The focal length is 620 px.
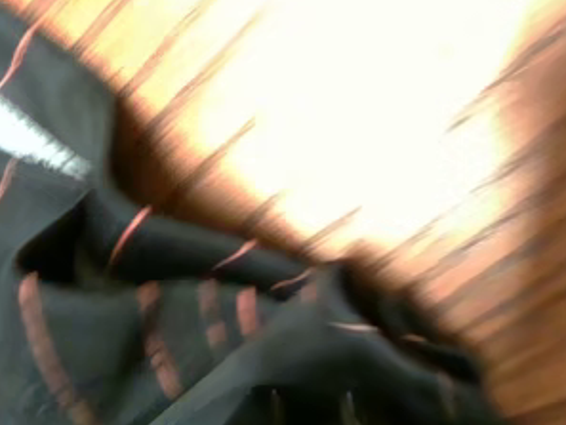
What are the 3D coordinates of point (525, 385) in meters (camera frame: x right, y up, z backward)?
(0.035, -0.025, -0.089)

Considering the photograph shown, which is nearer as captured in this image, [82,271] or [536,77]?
[536,77]

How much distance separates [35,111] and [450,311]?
3.14 inches

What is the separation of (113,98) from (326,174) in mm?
39

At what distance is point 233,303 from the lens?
10.4 centimetres

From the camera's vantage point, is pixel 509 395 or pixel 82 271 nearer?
pixel 509 395

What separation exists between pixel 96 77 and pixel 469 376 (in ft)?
0.254

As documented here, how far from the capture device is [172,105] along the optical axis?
4.01 inches

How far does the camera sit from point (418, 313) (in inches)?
3.67

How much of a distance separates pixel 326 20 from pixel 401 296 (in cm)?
4.3

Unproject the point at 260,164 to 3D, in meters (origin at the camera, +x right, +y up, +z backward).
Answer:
(-0.003, 0.008, -0.098)

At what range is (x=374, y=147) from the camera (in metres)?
0.091

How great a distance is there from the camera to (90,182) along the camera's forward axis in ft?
0.361

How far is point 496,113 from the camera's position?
84 mm

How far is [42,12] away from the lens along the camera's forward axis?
10.7 cm

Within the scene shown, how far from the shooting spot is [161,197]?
106 mm

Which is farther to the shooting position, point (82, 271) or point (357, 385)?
point (82, 271)

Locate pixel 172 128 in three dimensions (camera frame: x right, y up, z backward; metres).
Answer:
(-0.018, 0.014, -0.103)

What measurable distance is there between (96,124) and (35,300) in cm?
3.7

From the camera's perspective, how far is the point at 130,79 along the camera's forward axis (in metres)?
0.104
